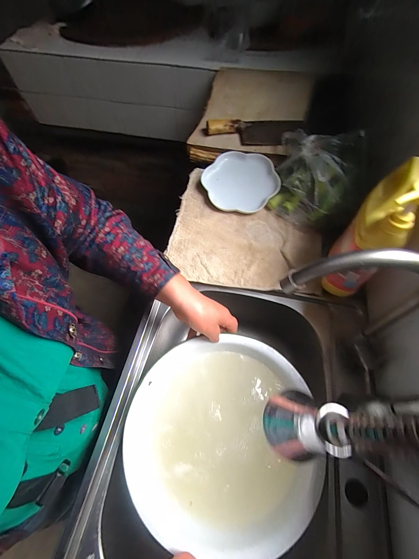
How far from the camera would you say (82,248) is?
0.36 metres

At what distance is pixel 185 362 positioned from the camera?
0.45m

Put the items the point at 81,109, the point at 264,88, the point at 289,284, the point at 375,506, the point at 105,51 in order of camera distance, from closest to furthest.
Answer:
the point at 289,284, the point at 375,506, the point at 264,88, the point at 105,51, the point at 81,109

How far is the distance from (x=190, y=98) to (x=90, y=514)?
1.30 meters

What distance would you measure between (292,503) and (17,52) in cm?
175.6

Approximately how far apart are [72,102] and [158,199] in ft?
2.08

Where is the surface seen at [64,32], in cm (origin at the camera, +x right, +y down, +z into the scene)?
(-61.9, -105.6, 108.0)

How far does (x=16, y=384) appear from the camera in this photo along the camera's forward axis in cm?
20.2

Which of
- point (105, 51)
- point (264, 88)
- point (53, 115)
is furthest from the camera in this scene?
point (53, 115)

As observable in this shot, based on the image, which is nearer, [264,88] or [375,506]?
[375,506]

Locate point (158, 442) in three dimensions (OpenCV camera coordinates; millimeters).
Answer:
(-83, 264, 410)

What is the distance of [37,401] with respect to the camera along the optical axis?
22.1cm

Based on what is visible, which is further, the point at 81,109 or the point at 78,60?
the point at 81,109

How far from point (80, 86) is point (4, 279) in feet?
4.43

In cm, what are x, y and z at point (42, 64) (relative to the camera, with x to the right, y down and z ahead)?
(-74.2, -95.5, 112.6)

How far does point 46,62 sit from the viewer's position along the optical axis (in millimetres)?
1107

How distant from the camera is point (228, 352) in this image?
1.545 ft

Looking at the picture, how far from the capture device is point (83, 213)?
334mm

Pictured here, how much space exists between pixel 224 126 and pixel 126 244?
526mm

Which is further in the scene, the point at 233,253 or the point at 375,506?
the point at 233,253

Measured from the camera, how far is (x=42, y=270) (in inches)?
9.09

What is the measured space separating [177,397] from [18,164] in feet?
1.29

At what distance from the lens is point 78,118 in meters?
1.31
